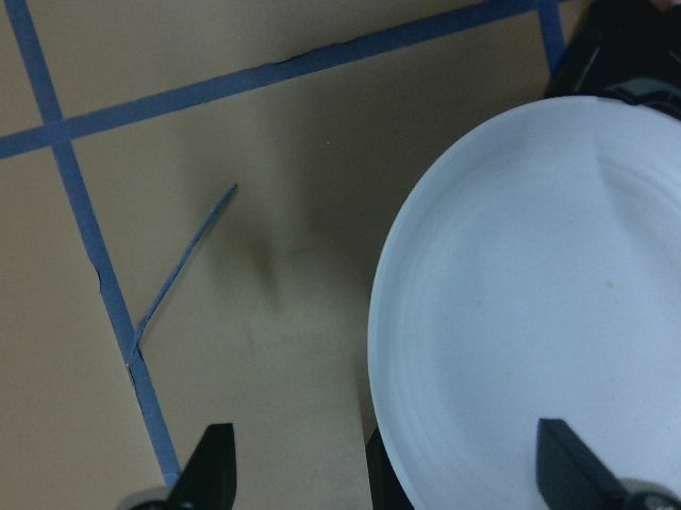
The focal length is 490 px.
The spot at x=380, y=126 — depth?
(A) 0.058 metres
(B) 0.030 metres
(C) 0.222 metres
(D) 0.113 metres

C

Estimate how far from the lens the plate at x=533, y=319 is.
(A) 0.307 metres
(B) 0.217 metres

B

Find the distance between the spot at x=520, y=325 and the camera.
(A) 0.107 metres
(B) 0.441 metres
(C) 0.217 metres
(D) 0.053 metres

C

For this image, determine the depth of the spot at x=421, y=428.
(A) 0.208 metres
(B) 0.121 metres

A

